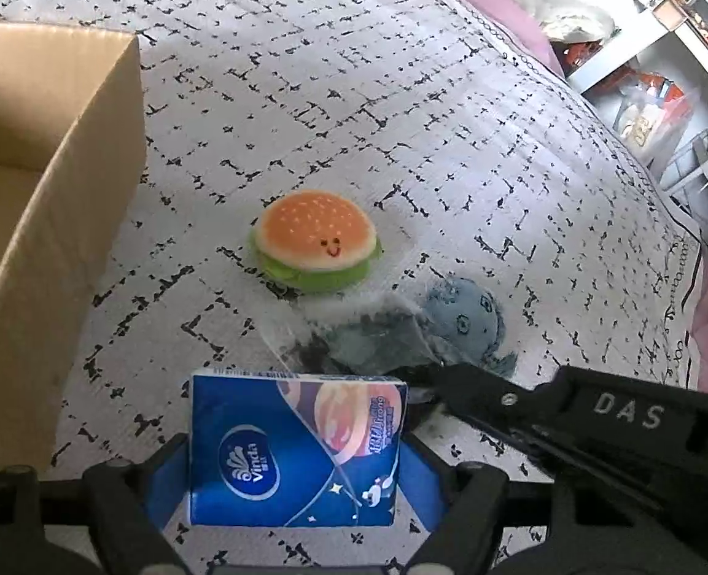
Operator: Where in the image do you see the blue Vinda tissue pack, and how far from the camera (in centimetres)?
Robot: (296, 446), 12.6 cm
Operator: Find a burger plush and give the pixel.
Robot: (315, 248)
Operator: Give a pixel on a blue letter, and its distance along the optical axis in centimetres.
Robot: Not in this picture.
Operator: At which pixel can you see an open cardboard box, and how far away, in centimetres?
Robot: (56, 200), 10.9 cm
